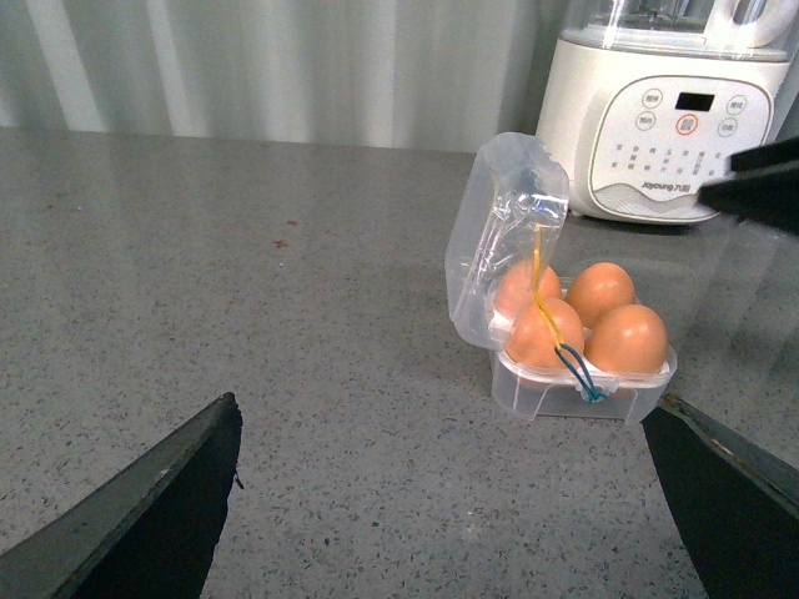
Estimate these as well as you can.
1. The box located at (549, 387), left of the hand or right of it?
Right
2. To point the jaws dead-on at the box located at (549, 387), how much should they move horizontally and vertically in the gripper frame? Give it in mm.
Right by 69 mm, then down by 96 mm
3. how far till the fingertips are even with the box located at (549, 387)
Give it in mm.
125 mm
